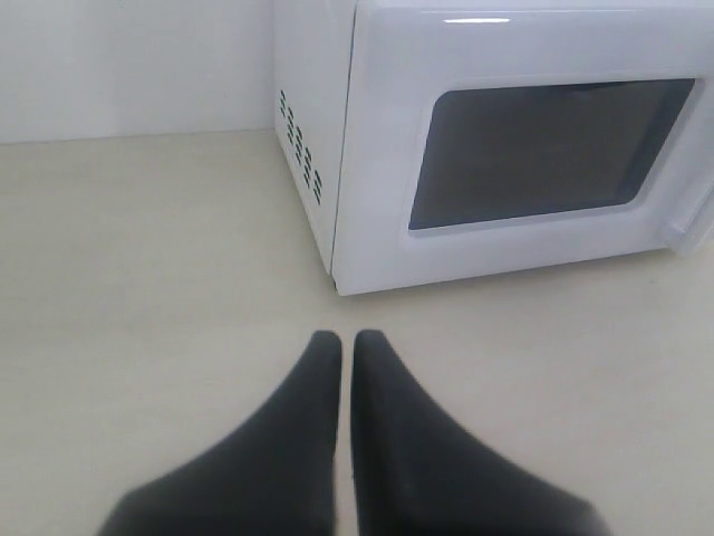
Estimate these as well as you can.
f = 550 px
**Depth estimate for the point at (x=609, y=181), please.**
46.1 cm

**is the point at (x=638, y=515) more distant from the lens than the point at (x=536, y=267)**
No

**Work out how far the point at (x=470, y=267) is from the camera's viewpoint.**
47.8 cm

